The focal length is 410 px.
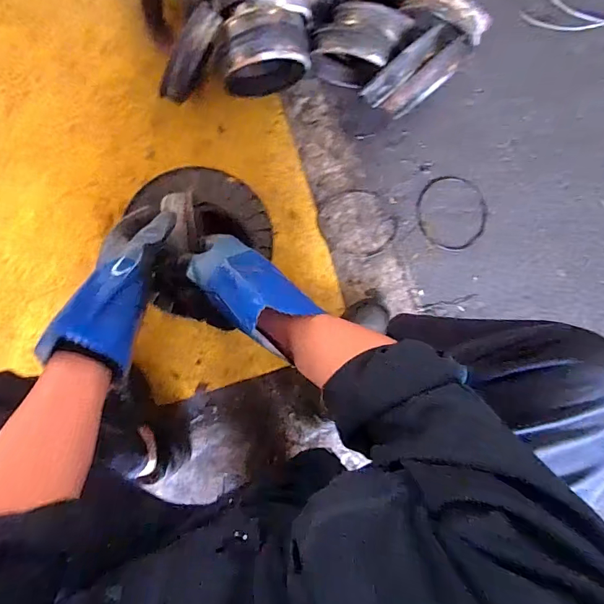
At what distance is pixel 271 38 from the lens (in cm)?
65.9

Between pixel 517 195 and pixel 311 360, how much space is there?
701mm

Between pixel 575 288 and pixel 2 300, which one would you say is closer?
pixel 2 300

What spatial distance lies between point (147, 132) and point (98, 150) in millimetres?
96

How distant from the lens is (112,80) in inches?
29.18

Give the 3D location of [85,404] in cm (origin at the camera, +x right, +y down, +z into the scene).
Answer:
(-19.2, 9.0, 35.4)

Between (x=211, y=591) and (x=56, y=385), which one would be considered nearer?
(x=211, y=591)

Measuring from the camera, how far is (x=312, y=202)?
795 millimetres

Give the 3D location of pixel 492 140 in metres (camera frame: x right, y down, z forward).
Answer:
(0.409, -0.351, 0.915)

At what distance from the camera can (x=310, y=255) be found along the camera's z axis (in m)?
0.792

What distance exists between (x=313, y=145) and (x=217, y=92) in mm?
210

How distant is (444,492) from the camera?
25.3 cm

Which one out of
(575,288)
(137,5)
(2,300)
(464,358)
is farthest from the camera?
(575,288)

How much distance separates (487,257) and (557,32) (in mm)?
526

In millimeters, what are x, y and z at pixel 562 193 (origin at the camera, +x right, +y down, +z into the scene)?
(534, -226, 890)

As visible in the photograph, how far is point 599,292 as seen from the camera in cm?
88.4

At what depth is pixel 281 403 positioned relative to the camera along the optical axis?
0.763 meters

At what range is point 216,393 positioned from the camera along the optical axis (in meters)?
0.740

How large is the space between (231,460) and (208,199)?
455 mm

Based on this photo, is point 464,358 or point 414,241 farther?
point 414,241

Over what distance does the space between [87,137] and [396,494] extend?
777mm

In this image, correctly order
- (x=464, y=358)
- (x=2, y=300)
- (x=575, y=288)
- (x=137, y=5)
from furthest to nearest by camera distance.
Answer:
1. (x=575, y=288)
2. (x=137, y=5)
3. (x=2, y=300)
4. (x=464, y=358)

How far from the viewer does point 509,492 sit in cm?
25.0
